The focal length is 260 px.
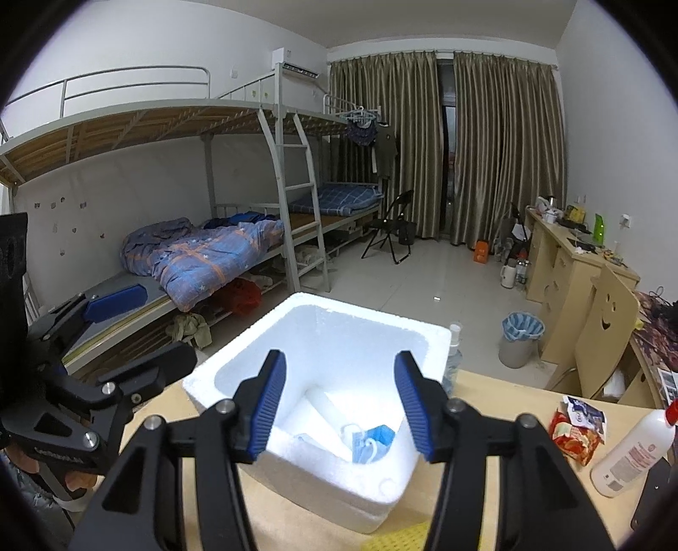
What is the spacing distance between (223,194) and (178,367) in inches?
104.33

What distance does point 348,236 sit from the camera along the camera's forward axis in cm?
302.9

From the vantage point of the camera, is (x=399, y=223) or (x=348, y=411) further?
(x=399, y=223)

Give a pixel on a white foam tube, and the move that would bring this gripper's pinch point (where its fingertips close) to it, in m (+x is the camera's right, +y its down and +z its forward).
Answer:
(326, 409), offset (-0.017, 0.115, 0.172)

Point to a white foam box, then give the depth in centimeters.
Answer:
[407, 339], 23.9 centimeters

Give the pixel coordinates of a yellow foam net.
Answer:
(398,538)

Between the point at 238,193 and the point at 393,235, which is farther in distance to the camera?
the point at 393,235

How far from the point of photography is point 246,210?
216.3 cm

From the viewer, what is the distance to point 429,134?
277.2 centimetres

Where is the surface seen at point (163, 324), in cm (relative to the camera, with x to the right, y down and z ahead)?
(-116.9, 23.6, 142.9)

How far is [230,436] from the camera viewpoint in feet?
0.22

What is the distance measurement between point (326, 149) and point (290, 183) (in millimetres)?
979

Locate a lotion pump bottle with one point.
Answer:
[632,452]

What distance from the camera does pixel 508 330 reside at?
1234 millimetres

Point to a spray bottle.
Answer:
(452, 358)

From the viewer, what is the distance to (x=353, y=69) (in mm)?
2771

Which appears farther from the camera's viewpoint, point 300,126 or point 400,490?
point 300,126

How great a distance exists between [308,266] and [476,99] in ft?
9.51

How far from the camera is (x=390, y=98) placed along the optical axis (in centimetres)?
277.4

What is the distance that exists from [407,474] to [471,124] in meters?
3.52

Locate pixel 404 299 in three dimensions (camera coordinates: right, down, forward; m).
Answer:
(0.521, 0.082, 2.046)

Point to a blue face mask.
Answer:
(375, 441)

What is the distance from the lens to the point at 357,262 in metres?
2.71
